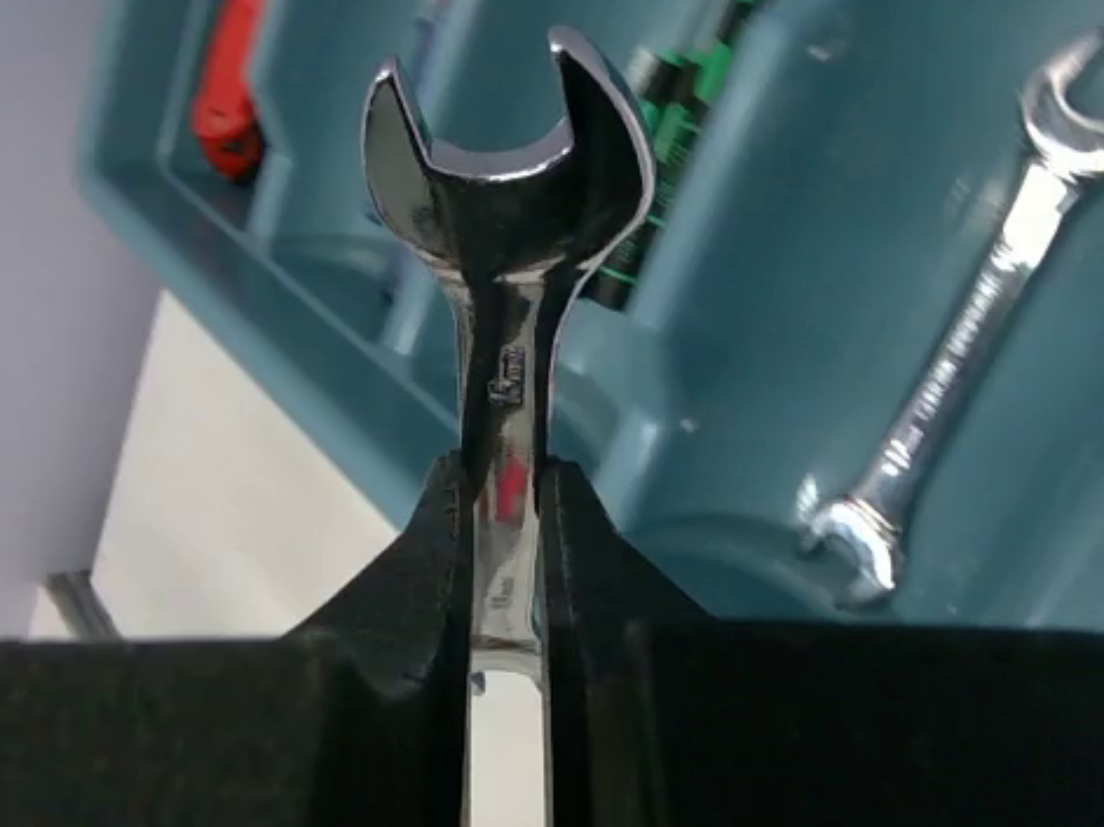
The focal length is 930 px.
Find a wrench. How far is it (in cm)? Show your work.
Location: (1077, 148)
Endpoints: (836, 547), (1089, 117)
Size in the image = √((1089 - 836)² + (547 - 117)²) = 499 px
Actual size ≈ 14.5 cm
Distance from the camera = focal length · actual size / size in the image = 930 · 14.5 / 499 = 27.0 cm
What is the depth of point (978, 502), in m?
0.260
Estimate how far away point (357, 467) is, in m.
0.330
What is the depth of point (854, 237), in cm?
28.5
